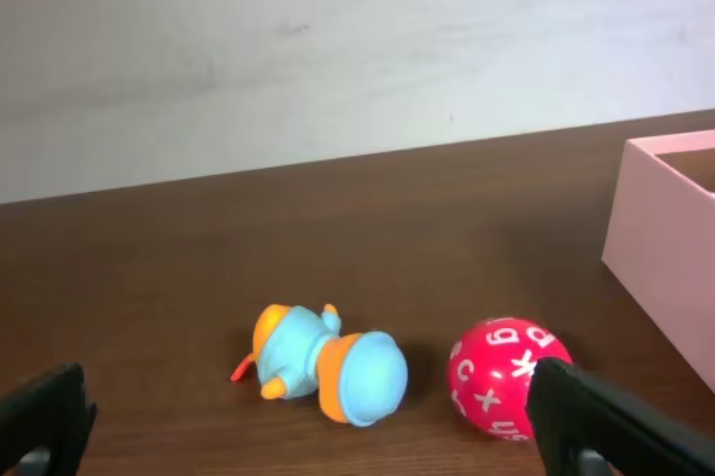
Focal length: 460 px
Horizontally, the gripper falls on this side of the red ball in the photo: left
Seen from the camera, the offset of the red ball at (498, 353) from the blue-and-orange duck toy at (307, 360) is 0.099 metres right, 0.016 metres up and 0.044 metres back.
